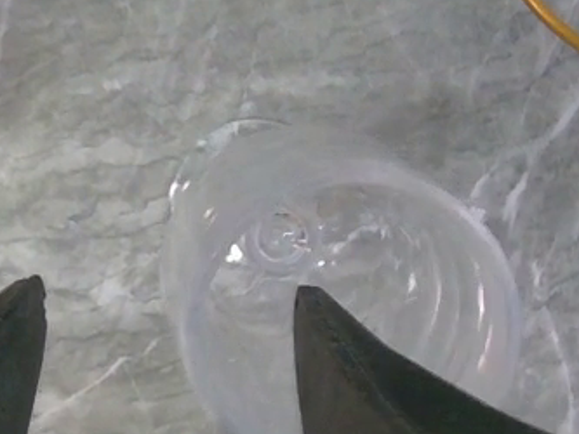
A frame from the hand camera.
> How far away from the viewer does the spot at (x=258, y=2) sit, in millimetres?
The range from the camera to the spot at (x=258, y=2) is 296 millimetres.
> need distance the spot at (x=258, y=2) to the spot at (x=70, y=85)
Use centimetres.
The straight-line distance between the spot at (x=258, y=2) and the spot at (x=70, y=85) is 8.1 centimetres.
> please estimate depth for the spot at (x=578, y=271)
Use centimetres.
The range from the camera to the spot at (x=578, y=271) is 33.3 centimetres.
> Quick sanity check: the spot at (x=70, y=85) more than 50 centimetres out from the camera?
no
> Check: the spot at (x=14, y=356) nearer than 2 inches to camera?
no
